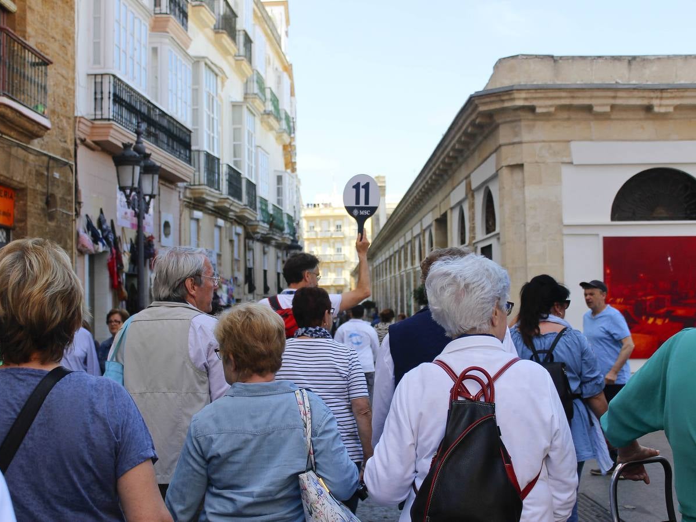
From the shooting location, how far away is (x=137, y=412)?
2256 millimetres

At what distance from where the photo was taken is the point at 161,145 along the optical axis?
17297 millimetres

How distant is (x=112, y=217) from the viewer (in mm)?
15958

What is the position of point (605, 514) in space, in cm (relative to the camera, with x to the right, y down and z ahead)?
(207, 203, 615)

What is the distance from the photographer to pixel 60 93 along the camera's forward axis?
13.5 meters

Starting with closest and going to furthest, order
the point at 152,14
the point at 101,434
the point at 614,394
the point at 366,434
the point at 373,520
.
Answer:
the point at 101,434
the point at 366,434
the point at 373,520
the point at 614,394
the point at 152,14

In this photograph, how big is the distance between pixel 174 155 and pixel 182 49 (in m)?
3.01

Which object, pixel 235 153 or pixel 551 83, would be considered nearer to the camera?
pixel 551 83

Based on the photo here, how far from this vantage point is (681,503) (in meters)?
2.74

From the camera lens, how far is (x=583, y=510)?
638 cm

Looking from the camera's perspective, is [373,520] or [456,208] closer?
[373,520]

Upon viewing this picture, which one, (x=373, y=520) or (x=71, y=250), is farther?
(x=71, y=250)

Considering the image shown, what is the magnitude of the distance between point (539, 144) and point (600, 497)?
25.6 ft

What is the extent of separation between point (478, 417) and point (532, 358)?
2566 millimetres

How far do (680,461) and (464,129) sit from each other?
12.9 metres

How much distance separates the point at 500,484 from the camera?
93.6 inches

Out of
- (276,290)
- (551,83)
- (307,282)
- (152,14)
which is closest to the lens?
(307,282)

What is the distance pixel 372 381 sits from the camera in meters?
9.67

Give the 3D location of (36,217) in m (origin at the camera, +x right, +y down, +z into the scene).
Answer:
(-5.15, -0.71, 12.55)

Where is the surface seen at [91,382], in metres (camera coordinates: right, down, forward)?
(-0.73, 0.35, 2.18)

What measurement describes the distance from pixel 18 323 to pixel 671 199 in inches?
521

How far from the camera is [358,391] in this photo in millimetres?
4076

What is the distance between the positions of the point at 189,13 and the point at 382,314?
475 inches
